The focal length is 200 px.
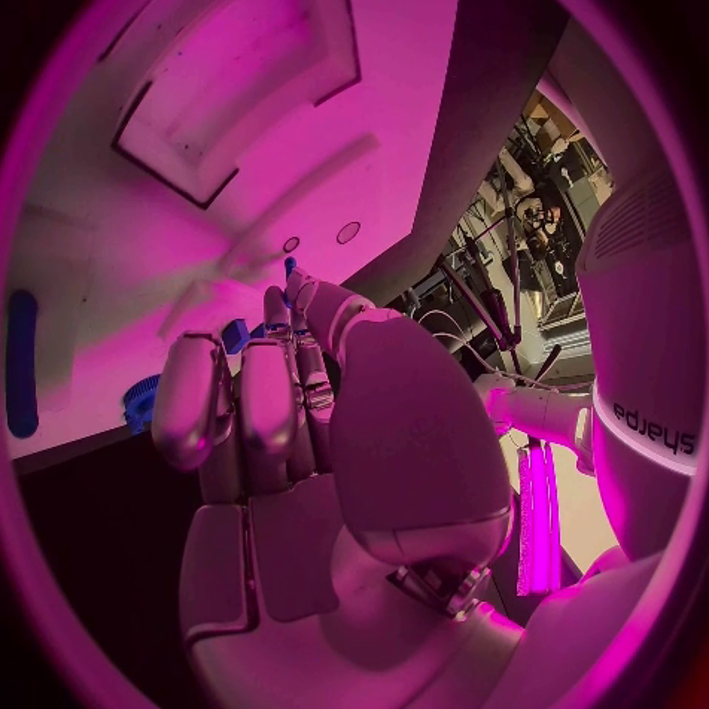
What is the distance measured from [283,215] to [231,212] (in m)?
0.029

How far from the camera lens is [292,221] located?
107 millimetres

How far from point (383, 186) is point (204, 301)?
14.7 centimetres

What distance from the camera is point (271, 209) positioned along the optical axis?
0.094m

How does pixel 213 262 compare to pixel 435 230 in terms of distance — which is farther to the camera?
pixel 435 230

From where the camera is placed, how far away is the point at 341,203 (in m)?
0.120

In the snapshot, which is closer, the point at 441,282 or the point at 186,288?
the point at 186,288

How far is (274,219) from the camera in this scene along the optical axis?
0.321ft

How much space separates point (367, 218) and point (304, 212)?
0.225 ft

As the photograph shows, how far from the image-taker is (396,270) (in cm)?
37.5

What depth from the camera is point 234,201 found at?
76mm

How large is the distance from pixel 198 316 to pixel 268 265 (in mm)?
60

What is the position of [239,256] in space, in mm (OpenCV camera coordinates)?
(-70, -47, 104)

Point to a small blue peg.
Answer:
(289, 268)

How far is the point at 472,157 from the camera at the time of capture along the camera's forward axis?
15.5cm

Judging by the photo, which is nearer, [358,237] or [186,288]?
[186,288]

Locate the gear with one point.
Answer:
(140,401)

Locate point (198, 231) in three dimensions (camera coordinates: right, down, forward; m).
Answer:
(-0.077, -0.049, 0.074)

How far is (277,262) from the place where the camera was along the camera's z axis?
132 mm
